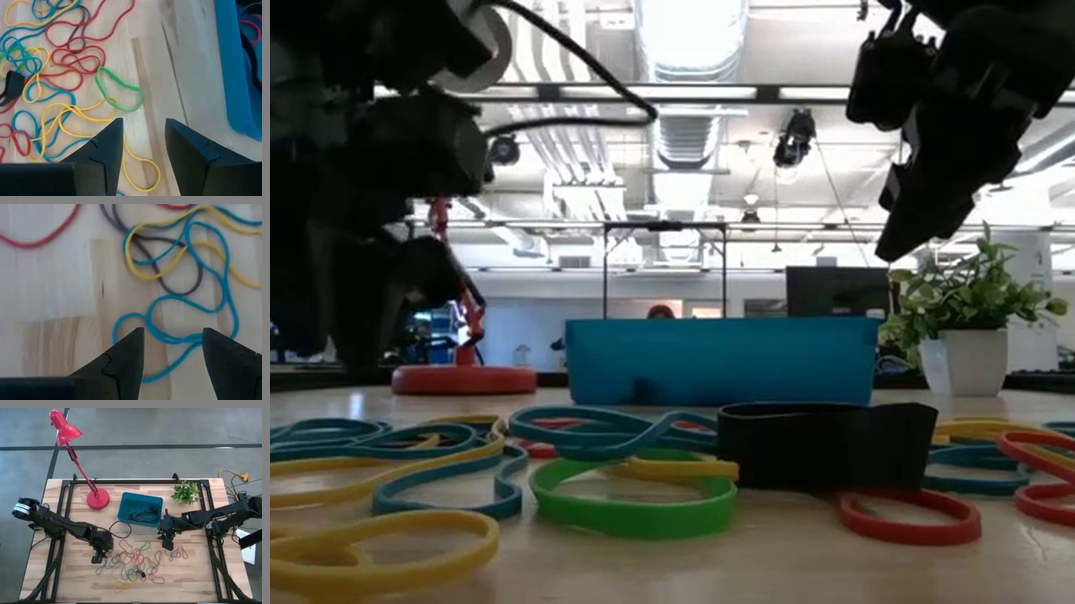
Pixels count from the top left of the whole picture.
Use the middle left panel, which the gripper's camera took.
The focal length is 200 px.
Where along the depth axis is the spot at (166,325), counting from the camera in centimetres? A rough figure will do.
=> Approx. 14 centimeters.
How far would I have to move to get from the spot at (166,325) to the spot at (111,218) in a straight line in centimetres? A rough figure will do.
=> Approx. 8 centimeters.
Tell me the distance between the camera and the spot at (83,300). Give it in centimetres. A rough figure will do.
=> Approx. 13 centimeters.
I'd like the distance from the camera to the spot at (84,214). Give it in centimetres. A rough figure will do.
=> Approx. 13 centimeters.
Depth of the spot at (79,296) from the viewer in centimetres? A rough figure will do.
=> Approx. 13 centimeters.
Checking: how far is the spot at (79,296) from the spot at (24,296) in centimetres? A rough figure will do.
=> Approx. 3 centimeters.
